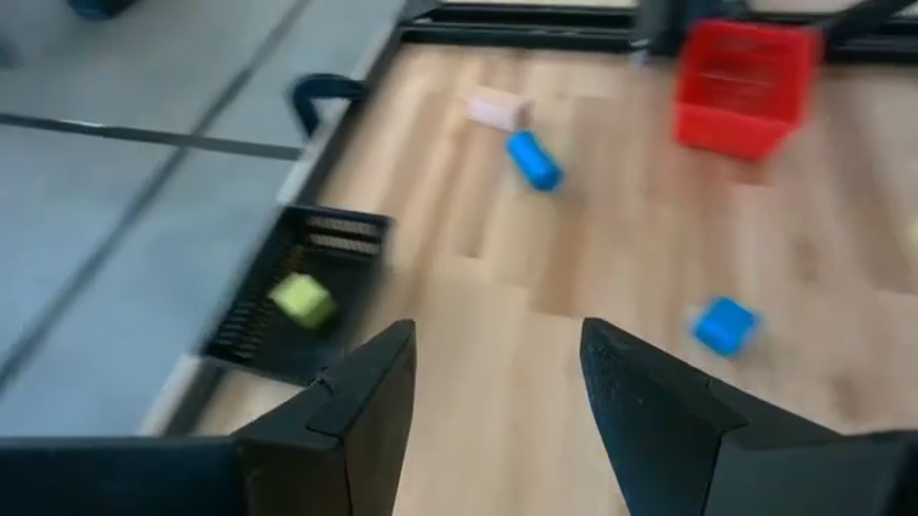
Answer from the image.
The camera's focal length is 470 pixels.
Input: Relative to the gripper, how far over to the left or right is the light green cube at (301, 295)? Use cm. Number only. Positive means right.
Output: -14.7
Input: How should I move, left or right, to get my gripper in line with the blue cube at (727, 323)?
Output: right
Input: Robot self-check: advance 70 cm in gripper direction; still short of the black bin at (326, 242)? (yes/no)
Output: no
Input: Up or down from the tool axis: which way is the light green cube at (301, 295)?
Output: down
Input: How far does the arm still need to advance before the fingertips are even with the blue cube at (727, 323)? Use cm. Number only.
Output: 20.8
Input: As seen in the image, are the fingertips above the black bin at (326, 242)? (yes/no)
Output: no
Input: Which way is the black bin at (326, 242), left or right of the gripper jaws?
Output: left
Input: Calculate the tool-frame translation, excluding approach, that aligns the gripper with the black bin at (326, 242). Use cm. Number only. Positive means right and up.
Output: -14.2, -7.9
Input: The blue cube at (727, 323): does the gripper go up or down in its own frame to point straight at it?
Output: down
